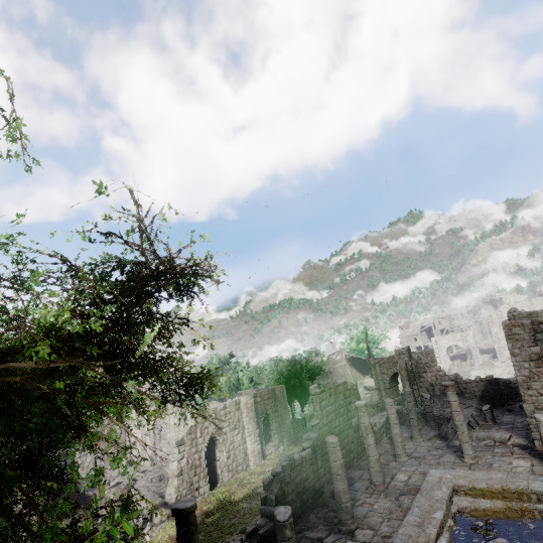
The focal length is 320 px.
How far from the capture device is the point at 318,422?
54.2 feet

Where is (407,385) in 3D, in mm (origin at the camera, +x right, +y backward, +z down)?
(12338, -27780, 10439)

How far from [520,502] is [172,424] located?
30709 mm

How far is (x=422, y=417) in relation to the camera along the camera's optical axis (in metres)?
24.4

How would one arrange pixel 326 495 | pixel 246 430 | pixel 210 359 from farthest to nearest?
pixel 210 359 > pixel 246 430 > pixel 326 495

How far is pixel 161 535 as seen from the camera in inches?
727

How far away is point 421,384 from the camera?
92.0ft

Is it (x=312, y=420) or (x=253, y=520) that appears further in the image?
(x=253, y=520)

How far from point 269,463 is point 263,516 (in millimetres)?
15936

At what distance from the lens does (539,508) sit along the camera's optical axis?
10.9 metres

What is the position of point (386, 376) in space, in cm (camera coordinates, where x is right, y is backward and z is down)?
(1470, -3938, 1356)

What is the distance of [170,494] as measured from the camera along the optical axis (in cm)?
2163

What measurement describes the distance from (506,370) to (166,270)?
6516 centimetres

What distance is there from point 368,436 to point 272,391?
18011 mm

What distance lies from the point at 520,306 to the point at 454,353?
20.4m

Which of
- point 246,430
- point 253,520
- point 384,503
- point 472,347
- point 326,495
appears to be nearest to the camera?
point 384,503

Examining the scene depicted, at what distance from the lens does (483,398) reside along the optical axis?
25.0 m

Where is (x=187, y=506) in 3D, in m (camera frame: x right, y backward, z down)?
(-1.97, -7.49, 5.65)

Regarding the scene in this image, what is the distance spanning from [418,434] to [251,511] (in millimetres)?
11510

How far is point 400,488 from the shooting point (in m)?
14.1

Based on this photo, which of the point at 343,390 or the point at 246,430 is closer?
the point at 343,390

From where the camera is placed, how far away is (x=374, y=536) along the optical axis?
11.1 m
